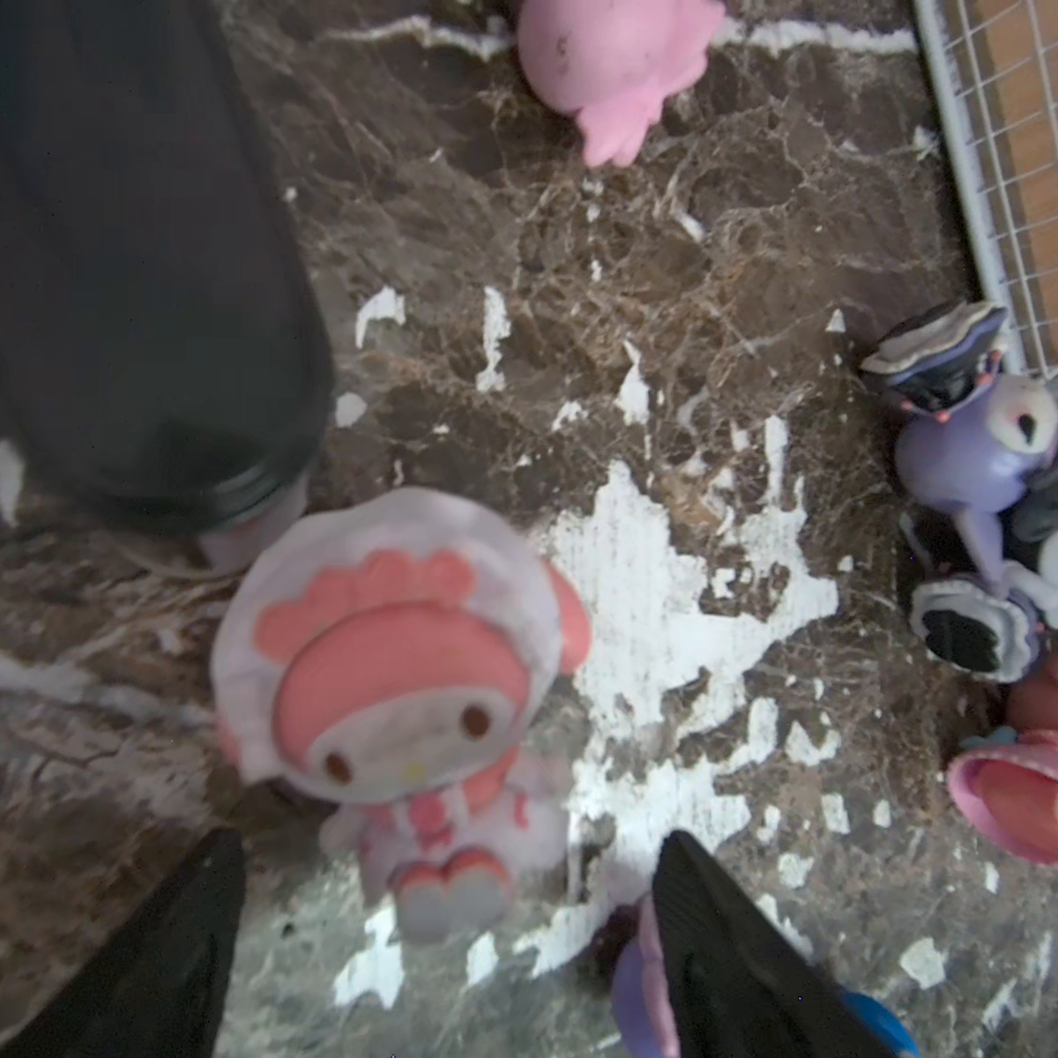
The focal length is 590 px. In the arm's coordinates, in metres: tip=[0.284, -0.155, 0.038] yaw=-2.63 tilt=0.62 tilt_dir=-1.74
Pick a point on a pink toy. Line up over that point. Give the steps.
Pink toy: at (399, 677)
Where the gripper would land: (449, 861)
Offset right in the image: about -0.013 m
Offset up in the image: about 0.032 m
Image right, in the arm's axes = (cos(yaw), sin(yaw)) = (cos(-2.63), sin(-2.63)) = (-0.872, -0.490)
Image up, in the arm's axes = (-sin(yaw), cos(yaw)) = (0.490, -0.872)
Move = offset right * image right + offset up * image up = -0.013 * (-0.872, -0.490) + 0.032 * (0.490, -0.872) = (0.027, -0.022) m
Target = tip + move = (0.284, -0.155) + (0.027, -0.022) = (0.311, -0.177) m
Length of the move = sqrt(0.027^2 + (-0.022)^2) = 0.035 m
Lined up before the move (within 0.02 m)? 0.035 >= 0.02, so no
